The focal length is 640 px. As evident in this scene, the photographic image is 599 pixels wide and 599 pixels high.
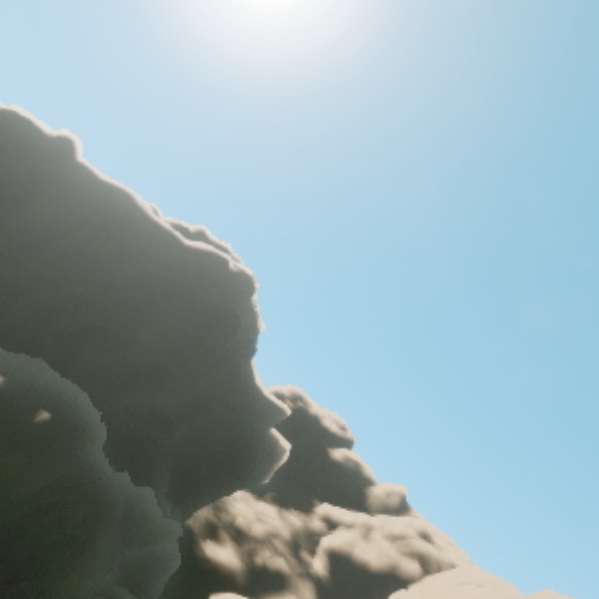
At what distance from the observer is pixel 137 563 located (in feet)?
148

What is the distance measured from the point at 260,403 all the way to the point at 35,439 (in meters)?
37.3

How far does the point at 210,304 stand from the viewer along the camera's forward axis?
188 ft

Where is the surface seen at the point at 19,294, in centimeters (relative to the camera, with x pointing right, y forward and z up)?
(-2083, 4825, 75)

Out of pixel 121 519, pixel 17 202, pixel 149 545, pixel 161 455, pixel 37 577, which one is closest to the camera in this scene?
pixel 37 577

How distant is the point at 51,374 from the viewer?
119 ft

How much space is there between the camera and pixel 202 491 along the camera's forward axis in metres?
67.1

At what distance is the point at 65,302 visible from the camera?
4798cm

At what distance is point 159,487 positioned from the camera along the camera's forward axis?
53550mm

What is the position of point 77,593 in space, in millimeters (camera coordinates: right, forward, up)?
(-10744, 34472, -13542)

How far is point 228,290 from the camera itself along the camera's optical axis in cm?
5938

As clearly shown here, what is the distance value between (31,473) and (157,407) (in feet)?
85.5

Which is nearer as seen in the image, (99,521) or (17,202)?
(99,521)

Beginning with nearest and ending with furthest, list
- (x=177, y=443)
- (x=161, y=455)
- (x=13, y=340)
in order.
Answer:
1. (x=13, y=340)
2. (x=161, y=455)
3. (x=177, y=443)

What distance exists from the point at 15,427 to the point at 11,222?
83.7ft

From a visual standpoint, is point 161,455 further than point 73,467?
Yes

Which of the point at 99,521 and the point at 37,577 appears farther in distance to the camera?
the point at 99,521

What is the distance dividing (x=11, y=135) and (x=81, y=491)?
3212cm

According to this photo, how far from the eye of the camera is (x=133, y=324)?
51.3 meters

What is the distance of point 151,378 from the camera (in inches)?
2144

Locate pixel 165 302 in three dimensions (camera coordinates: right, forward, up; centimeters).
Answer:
(-1079, 5249, 21)

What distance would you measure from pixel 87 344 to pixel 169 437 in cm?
1411

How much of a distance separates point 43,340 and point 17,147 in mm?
16355
